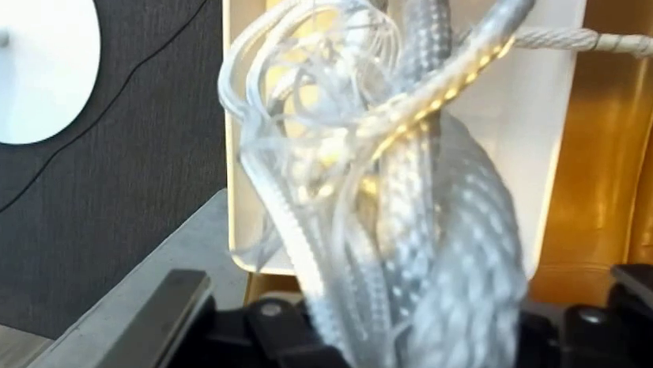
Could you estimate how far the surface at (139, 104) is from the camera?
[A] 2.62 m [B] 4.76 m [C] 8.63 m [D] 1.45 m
[D] 1.45 m

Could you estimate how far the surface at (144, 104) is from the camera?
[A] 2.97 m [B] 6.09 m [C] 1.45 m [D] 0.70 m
[C] 1.45 m

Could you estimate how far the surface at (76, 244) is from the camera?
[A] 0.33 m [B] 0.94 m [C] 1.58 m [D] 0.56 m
[C] 1.58 m

